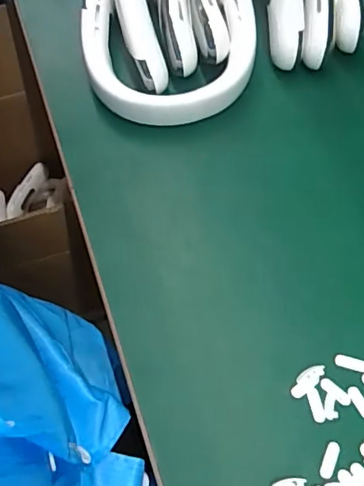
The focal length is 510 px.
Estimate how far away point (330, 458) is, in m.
0.410
